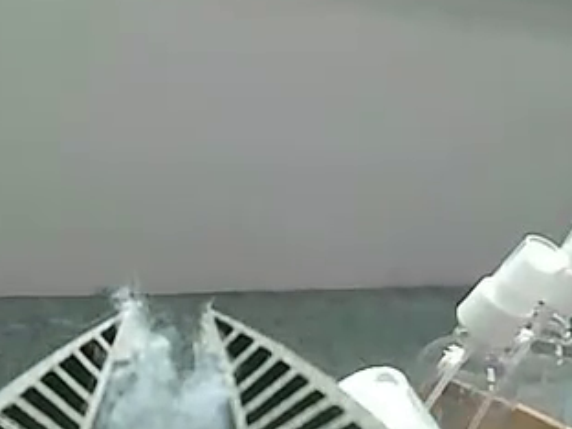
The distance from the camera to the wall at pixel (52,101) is 46 cm.
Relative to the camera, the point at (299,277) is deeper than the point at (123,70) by 13 cm.
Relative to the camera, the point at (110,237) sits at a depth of 52 cm.
